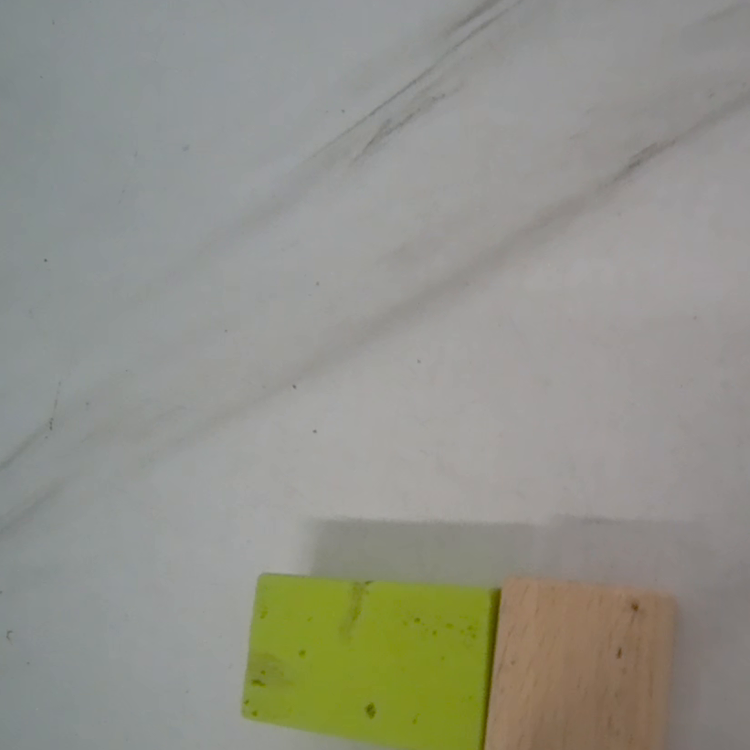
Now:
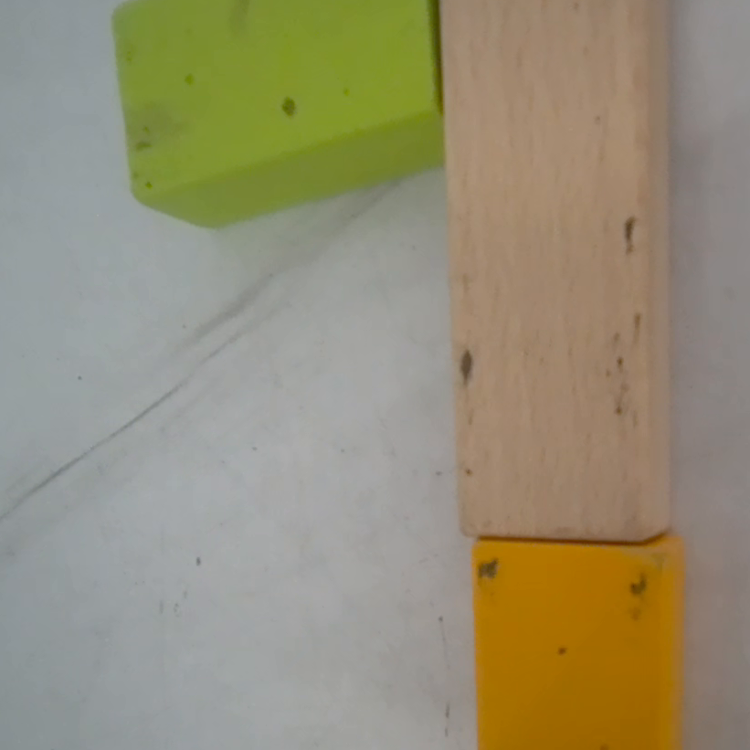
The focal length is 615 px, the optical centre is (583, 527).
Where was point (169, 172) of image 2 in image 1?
[272, 711]
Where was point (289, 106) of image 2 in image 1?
[371, 709]
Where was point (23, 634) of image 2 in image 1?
out of view
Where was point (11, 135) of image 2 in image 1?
[164, 571]
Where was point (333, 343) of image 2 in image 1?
out of view
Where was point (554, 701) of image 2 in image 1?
out of view
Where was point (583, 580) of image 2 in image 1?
out of view
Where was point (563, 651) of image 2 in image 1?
out of view
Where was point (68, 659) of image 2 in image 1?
out of view
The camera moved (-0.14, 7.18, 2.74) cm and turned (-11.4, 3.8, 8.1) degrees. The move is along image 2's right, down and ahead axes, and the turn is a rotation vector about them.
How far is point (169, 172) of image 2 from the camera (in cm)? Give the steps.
In image 1: (272, 711)
Lens distortion: small, but non-square pixels can throw off triangulation
Estimated depth ≈ 9.8 cm
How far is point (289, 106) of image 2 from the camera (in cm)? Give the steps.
In image 1: (371, 709)
Lens distortion: small, but non-square pixels can throw off triangulation
Estimated depth ≈ 9.1 cm
